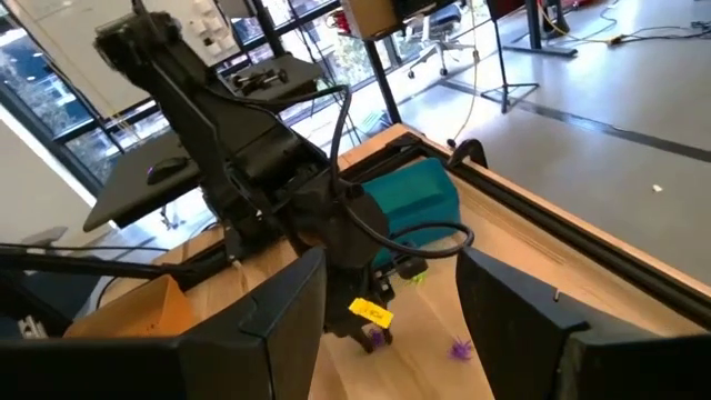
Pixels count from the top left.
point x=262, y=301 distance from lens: 0.070 m
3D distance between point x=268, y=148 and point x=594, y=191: 1.729 m
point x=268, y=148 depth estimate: 0.344 m
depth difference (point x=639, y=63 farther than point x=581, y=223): 1.877 m
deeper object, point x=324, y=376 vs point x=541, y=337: point x=324, y=376
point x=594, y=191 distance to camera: 1.635 m
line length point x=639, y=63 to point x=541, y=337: 3.014 m
